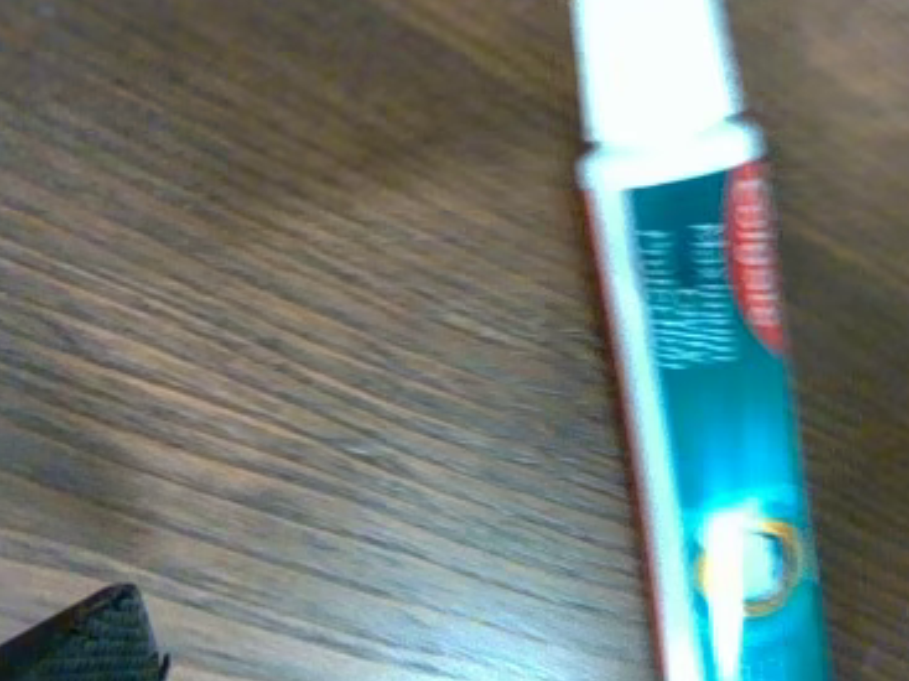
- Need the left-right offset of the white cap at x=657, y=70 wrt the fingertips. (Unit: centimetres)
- 1.4 cm right.
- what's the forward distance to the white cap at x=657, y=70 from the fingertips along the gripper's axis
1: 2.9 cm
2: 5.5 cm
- 1: 2.9 cm
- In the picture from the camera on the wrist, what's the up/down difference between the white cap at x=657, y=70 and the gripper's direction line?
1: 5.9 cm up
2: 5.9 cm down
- 1: 5.9 cm up
